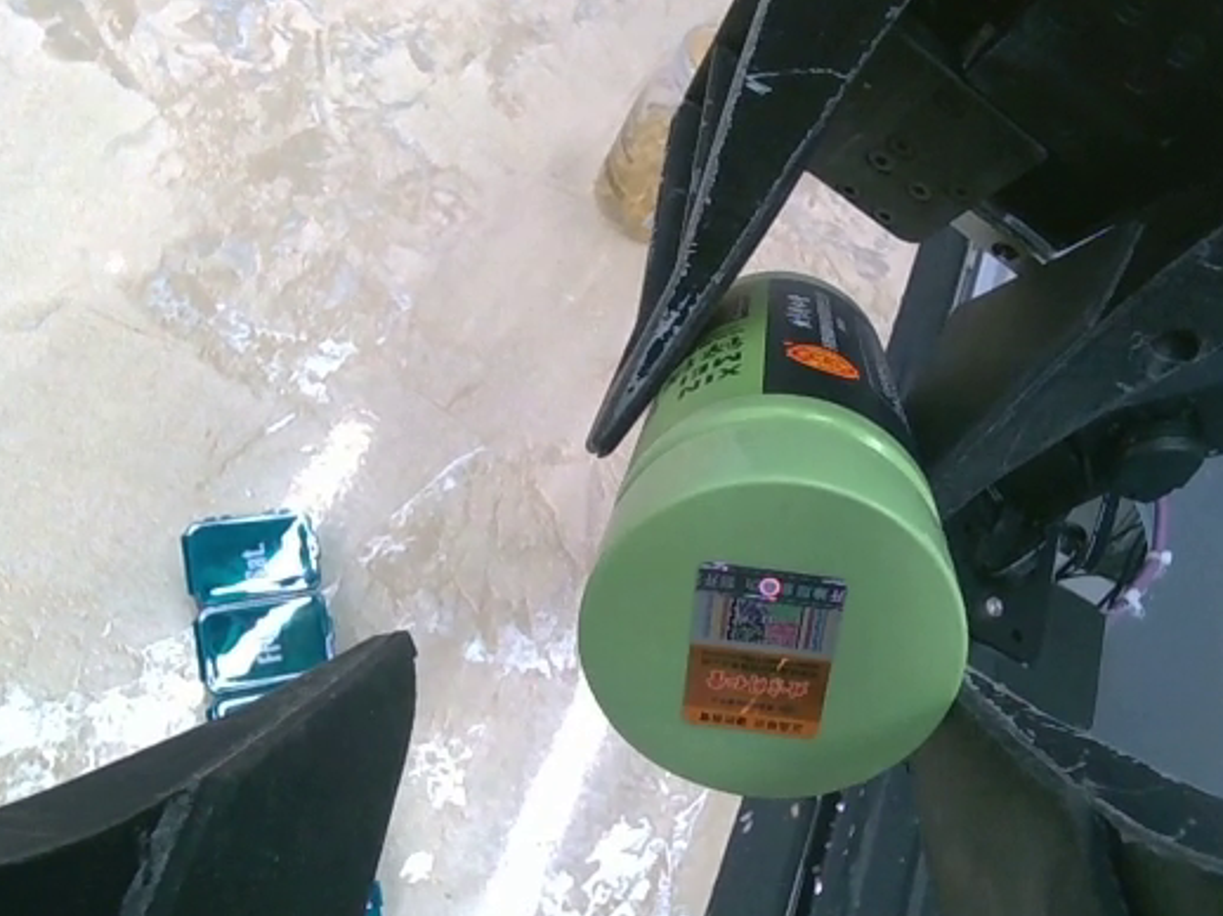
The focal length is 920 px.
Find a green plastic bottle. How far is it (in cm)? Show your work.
Position in the image: (775, 622)
Opposite edges: (624, 485), (961, 603)
Span in pixels = √((961 - 624)² + (603 - 485)²) = 357 px
Actual span ≈ 4.5 cm
Depth = focal length · actual span / span in pixels = 920 · 4.5 / 357 = 11.6 cm
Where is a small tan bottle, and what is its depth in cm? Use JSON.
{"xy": [629, 178], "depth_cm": 42.0}
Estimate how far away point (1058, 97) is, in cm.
14.9
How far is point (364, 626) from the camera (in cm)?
33.2
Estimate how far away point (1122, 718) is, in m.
0.465
